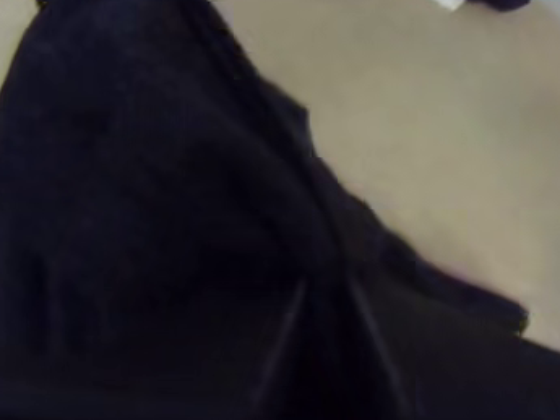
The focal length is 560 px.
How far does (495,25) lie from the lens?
1.334ft

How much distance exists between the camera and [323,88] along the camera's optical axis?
0.32 metres

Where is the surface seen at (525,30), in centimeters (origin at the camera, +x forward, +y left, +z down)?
(41.9, -20.5, -14.7)

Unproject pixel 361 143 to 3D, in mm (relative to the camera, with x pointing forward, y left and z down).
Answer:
(318, -47, -38)

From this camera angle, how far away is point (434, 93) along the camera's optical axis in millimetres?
352

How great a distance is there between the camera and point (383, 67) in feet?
1.14

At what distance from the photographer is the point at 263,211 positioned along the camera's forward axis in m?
0.11

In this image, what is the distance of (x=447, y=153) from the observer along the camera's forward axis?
336mm

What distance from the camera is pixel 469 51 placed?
1.253 feet

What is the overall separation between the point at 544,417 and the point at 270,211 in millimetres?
75

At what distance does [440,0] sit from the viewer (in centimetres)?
38.6

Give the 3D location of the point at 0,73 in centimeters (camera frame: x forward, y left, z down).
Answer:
(26.0, 14.7, -6.6)

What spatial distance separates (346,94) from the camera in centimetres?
32.8

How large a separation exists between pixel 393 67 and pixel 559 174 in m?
0.14
